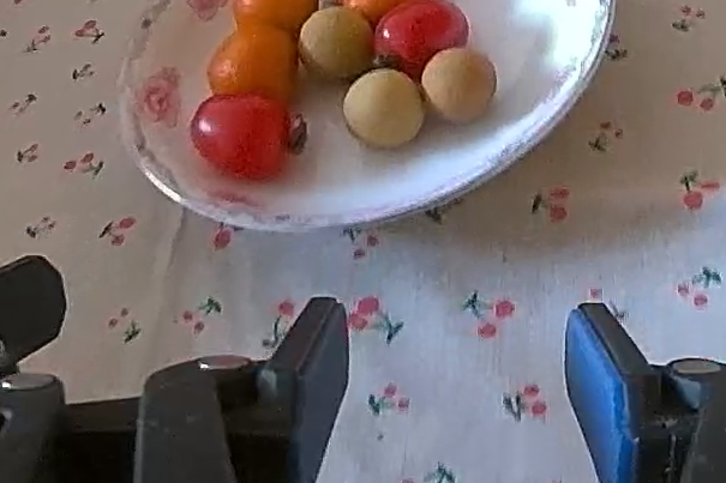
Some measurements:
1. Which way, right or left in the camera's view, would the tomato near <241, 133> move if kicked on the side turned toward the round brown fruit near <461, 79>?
left
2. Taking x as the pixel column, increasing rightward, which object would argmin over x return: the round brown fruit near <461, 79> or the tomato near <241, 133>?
the tomato
